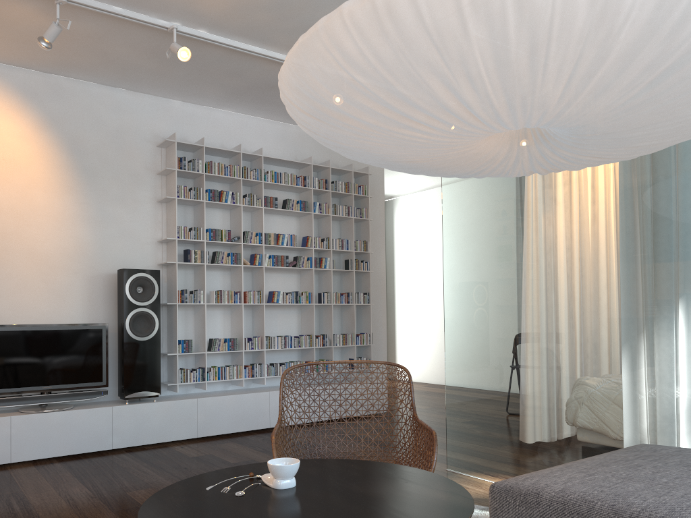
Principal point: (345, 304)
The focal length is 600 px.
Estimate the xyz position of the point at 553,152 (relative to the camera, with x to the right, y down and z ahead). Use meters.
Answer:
(0.66, -0.49, 1.91)

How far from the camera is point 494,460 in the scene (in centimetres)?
336

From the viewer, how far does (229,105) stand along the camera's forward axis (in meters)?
5.15

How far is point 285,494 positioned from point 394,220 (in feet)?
25.5

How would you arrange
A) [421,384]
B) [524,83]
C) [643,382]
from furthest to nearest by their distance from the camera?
1. [421,384]
2. [643,382]
3. [524,83]

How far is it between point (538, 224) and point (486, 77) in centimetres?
191

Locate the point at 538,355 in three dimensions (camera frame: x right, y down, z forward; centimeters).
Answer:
(101, 27, 313)

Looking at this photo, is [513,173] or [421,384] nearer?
[513,173]

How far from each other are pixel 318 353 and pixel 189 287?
1434 millimetres

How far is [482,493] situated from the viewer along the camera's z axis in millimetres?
3164

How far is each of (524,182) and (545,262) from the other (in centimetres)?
46

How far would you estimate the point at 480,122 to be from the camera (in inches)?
62.0

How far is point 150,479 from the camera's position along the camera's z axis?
354 centimetres

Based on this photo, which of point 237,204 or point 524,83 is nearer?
point 524,83

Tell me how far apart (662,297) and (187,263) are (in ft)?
11.3

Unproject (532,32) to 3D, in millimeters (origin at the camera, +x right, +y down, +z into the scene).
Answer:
(383, -554, 1219)

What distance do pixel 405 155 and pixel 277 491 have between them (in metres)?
1.08

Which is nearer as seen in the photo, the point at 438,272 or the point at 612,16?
the point at 612,16

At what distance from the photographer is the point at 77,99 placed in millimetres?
4547

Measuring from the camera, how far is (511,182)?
3268 mm

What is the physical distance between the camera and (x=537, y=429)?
3.13 m

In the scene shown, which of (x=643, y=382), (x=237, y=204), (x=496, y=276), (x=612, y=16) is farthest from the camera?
(x=237, y=204)

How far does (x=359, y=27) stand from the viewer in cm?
132
